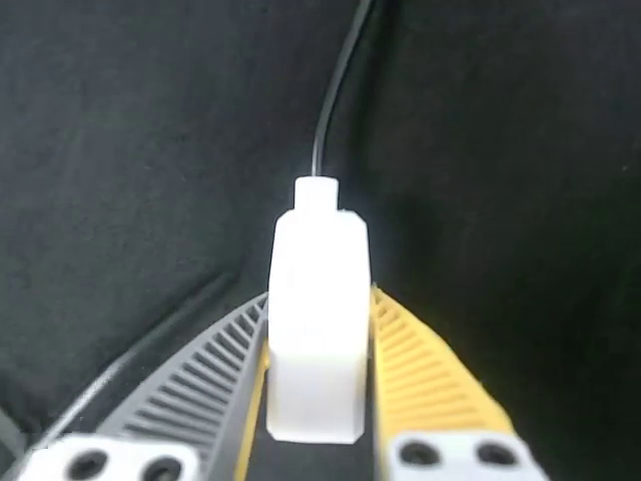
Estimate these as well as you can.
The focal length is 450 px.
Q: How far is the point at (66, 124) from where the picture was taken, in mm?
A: Approximately 119 millimeters.
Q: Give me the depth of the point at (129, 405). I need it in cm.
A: Approximately 8.6 centimeters.
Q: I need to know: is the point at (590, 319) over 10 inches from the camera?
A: No.
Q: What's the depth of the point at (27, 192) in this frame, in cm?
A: Approximately 12.3 centimeters.
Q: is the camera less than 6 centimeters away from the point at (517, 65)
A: No.
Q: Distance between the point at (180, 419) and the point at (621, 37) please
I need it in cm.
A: Approximately 12.7 centimeters.
